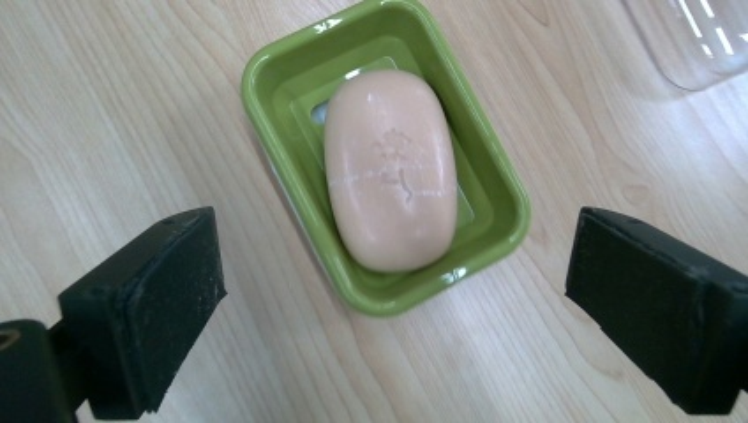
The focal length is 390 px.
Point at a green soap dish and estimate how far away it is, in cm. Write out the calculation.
Location: (272, 80)
Opposite edges: (289, 201), (480, 106)
Apparent span = sqrt((480 - 289)^2 + (201 - 106)^2) = 213 px
Real span: about 9.5 cm
Depth = focal length * real span / apparent span = 390 * 9.5 / 213 = 17.4 cm
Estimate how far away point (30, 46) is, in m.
0.198
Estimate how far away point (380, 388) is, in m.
0.192
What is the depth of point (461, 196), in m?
0.195
